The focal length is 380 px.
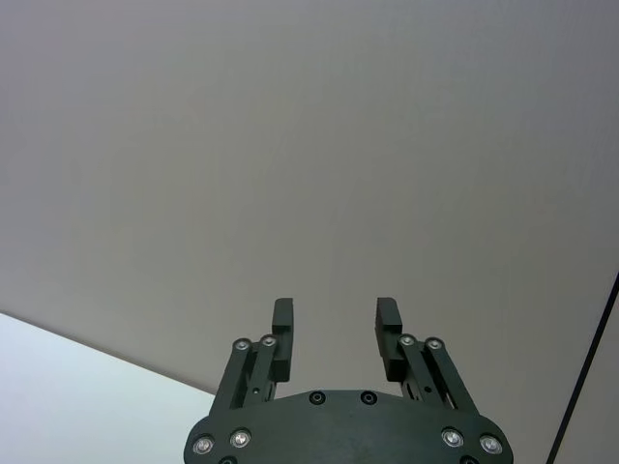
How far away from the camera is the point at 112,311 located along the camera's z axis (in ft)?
1.300

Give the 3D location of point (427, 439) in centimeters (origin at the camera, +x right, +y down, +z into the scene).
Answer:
(3.3, 5.9, 10.7)

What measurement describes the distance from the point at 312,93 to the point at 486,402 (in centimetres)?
27.3

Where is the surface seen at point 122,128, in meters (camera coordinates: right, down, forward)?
(-0.170, -0.094, 0.340)

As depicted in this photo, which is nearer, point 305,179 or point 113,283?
point 305,179

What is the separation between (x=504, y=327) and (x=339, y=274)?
5.02 inches

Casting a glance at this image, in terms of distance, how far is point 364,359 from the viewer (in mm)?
318

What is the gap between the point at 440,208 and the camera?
0.272 m

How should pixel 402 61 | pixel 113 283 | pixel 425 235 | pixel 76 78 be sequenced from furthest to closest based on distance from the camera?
1. pixel 113 283
2. pixel 76 78
3. pixel 425 235
4. pixel 402 61

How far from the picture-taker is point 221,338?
1.183 ft

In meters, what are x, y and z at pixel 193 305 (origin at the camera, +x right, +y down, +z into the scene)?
(-0.112, 0.071, 0.362)

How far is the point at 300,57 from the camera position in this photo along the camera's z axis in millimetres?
278

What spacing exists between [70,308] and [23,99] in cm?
22.0

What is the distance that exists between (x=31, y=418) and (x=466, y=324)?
362mm

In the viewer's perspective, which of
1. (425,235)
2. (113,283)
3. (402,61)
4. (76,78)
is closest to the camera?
(402,61)

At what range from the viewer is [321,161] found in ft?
0.956

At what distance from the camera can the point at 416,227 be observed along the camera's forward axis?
0.921ft

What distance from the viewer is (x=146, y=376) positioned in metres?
0.384

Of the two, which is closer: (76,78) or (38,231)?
(76,78)

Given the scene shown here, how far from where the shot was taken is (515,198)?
25.6 cm

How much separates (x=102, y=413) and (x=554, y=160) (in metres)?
0.407

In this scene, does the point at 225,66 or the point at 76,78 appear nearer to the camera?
the point at 225,66

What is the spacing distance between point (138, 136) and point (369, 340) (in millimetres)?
268
